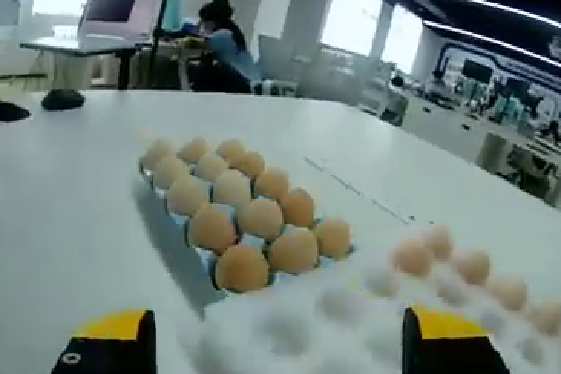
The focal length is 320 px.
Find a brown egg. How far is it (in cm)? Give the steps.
Location: (259, 218)
Edges: (238, 209), (283, 224)
Size in pixels = √((283 - 238)² + (224 - 209)²) = 47 px
True size ≈ 4.2 cm
Depth = focal length · true size / size in pixels = 320 · 4.2 / 47 = 28.6 cm
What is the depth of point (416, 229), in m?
0.422
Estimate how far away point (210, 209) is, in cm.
25.6
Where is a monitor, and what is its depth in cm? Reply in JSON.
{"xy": [126, 0], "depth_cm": 81.8}
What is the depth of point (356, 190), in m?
0.499
